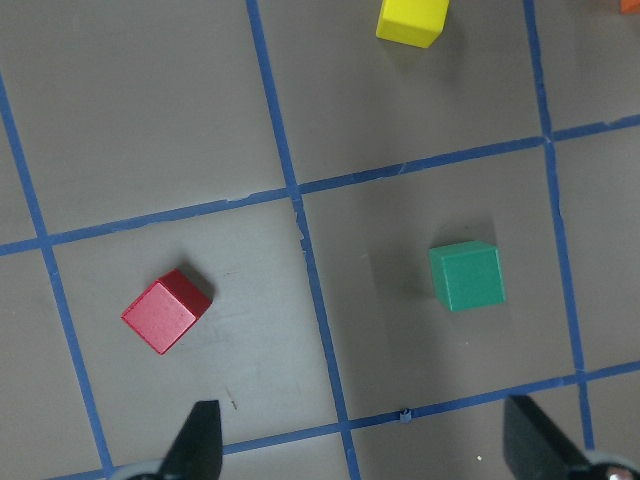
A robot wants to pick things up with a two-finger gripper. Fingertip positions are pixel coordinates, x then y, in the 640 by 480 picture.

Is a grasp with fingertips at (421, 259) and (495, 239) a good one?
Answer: Yes

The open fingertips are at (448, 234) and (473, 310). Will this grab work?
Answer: Yes

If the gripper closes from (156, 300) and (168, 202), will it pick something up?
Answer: No

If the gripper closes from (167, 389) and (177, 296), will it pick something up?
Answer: No

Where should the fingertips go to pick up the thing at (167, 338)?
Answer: [[166, 354], [175, 259]]

